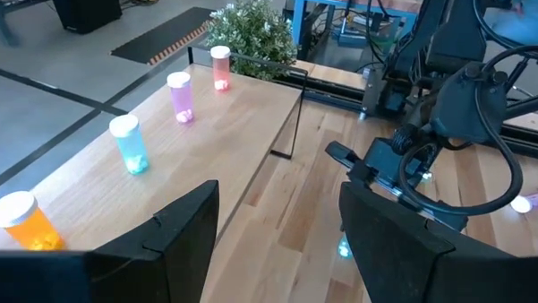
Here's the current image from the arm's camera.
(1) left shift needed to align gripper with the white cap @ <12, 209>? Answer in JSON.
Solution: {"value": true}
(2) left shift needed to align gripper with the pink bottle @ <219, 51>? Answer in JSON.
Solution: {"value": true}
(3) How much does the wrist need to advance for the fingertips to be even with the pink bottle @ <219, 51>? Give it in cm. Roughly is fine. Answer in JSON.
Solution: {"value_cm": 33}
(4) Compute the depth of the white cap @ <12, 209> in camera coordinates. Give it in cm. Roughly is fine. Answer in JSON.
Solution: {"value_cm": 21}
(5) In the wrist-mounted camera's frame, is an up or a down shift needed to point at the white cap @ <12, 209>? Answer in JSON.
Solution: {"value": "down"}
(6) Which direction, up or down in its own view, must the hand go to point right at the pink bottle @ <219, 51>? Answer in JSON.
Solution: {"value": "up"}
